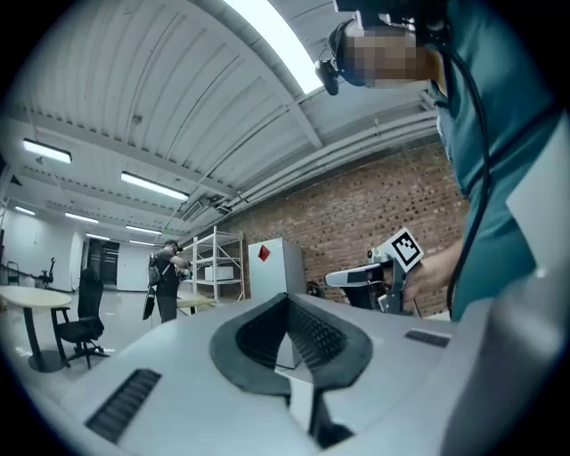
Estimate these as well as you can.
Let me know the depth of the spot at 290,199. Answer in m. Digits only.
2.204
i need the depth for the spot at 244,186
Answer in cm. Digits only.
262.2
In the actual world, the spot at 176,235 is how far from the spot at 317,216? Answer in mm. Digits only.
5369
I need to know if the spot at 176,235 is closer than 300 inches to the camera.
Yes
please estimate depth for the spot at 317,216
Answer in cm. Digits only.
188.5
